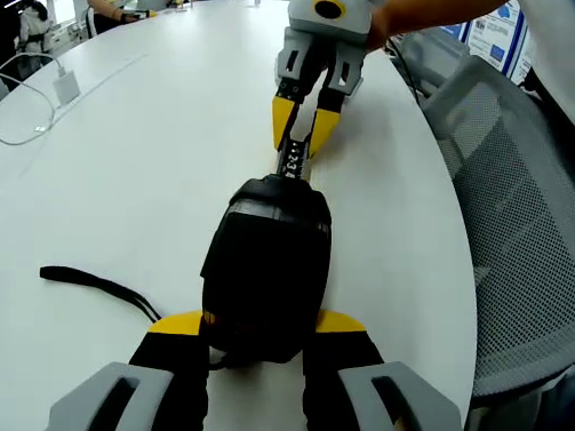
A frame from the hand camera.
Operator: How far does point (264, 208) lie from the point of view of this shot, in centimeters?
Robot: 8.5
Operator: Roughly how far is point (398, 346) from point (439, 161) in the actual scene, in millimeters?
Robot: 241
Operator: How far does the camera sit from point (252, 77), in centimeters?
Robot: 33.0
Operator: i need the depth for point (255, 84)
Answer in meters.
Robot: 0.315
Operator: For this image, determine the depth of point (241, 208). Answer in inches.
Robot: 3.3
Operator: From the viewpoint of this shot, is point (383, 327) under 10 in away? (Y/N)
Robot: Y.
